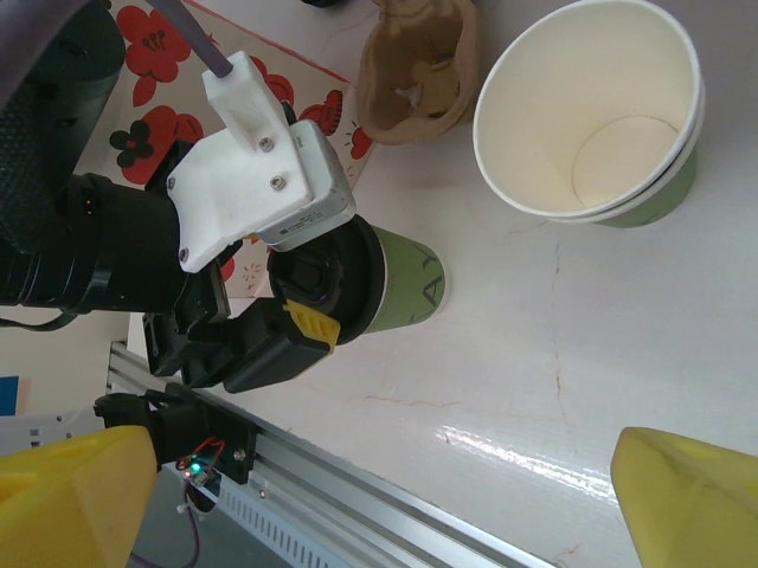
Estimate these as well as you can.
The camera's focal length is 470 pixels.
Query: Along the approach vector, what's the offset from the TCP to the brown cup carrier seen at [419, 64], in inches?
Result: 14.1 inches
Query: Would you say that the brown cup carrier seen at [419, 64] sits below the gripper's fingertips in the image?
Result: No
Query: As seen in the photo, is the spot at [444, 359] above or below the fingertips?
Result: Above
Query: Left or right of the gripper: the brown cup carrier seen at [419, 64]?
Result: Right
